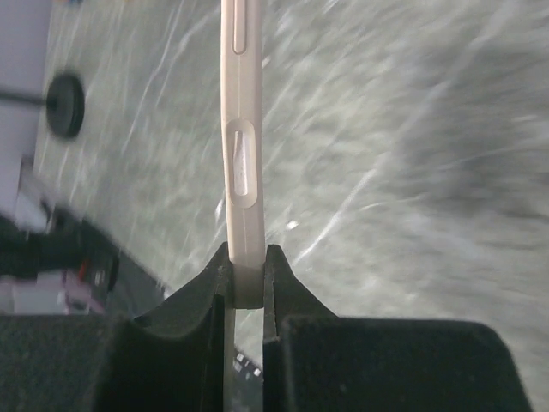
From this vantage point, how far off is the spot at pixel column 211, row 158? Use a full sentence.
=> The camera sees the spot at pixel column 211, row 158 at a depth of 368mm.
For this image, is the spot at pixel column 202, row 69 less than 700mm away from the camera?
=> Yes.
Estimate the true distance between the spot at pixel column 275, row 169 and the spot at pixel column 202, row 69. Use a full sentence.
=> As the crow flies, the spot at pixel column 275, row 169 to the spot at pixel column 202, row 69 is 142mm.
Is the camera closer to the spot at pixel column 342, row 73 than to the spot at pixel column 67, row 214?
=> Yes.
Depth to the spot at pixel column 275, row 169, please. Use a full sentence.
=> The distance between the lens and the spot at pixel column 275, row 169 is 317mm.
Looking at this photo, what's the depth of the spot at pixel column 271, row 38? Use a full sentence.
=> The range from the camera to the spot at pixel column 271, row 38 is 318mm.
